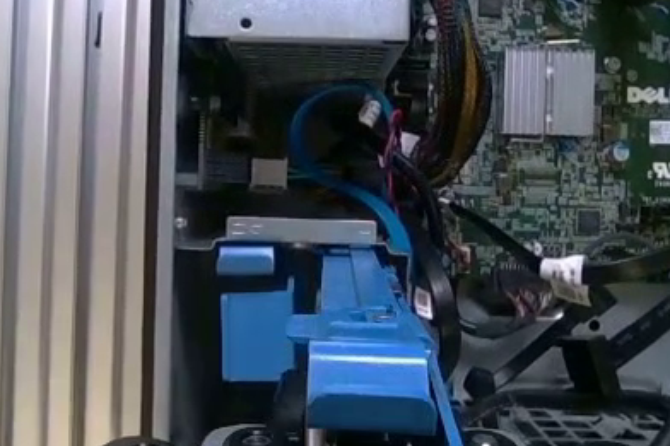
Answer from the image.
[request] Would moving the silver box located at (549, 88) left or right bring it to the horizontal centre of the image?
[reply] left
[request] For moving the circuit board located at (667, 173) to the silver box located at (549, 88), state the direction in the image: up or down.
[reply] up
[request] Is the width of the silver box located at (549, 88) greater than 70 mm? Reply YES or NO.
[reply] NO
